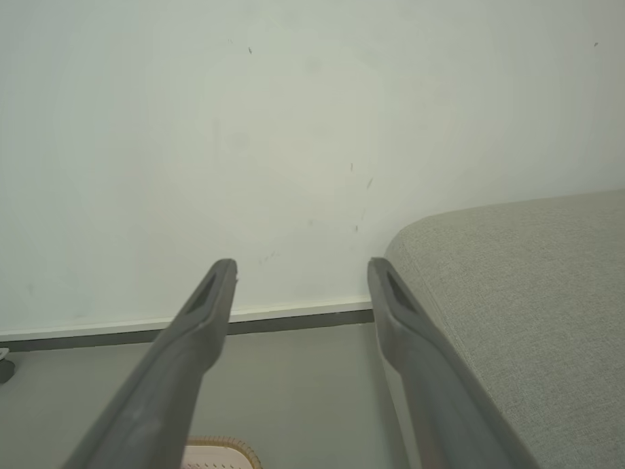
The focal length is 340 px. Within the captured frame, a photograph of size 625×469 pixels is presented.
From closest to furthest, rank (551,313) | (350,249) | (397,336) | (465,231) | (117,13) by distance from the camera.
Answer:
(397,336) → (551,313) → (465,231) → (117,13) → (350,249)

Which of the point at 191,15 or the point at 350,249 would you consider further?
the point at 350,249

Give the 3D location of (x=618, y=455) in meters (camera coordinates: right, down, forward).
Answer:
(0.190, 0.136, 0.186)

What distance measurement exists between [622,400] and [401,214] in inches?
18.83

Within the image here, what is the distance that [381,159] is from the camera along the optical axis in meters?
0.62

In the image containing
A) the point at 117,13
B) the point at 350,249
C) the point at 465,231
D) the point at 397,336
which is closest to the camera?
the point at 397,336

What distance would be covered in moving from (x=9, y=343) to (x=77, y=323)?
215 millimetres

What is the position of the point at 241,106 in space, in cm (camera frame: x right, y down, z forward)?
(-12.0, -21.8, 58.4)

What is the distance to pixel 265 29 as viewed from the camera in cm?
53.5

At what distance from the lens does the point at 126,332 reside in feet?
2.65

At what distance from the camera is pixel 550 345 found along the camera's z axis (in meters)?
0.26

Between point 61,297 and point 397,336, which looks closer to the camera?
point 397,336

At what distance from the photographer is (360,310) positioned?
29.96 inches

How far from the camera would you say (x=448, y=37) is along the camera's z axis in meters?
0.53

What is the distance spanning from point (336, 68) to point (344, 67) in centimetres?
1.3

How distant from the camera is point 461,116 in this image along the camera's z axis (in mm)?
581

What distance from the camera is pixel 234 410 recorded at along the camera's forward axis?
0.63 m

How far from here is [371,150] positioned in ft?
2.00

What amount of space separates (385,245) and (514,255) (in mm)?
332

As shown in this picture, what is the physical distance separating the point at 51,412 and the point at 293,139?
76.1 centimetres

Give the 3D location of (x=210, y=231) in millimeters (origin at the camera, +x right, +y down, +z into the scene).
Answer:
(-207, -7, 688)

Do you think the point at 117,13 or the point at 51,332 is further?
the point at 51,332
